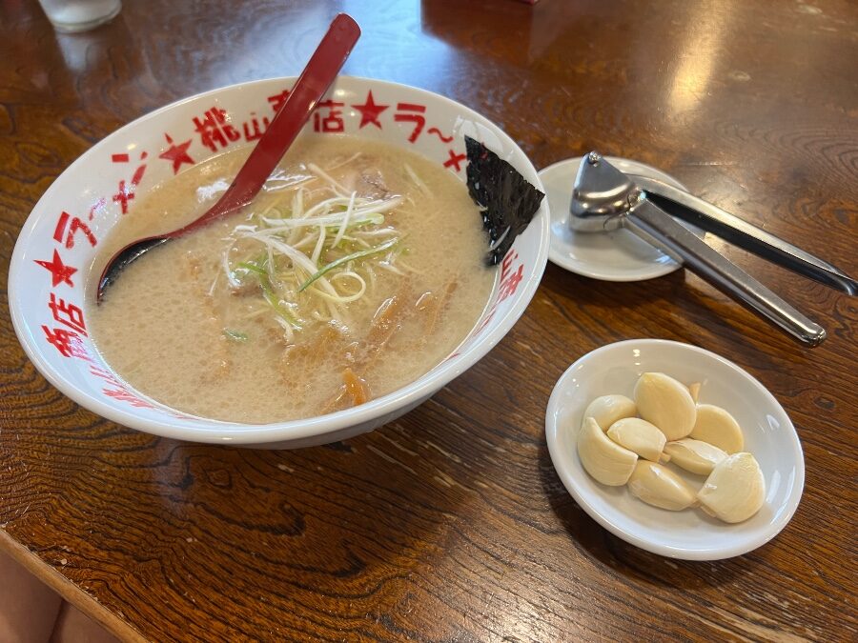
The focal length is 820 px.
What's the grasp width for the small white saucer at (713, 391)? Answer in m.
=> 0.099 metres
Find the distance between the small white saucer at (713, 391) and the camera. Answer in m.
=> 0.325 metres
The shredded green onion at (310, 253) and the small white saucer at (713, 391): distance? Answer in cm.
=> 17.7 centimetres
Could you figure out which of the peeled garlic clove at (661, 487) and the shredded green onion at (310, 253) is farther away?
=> the shredded green onion
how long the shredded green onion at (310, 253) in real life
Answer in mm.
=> 101 millimetres
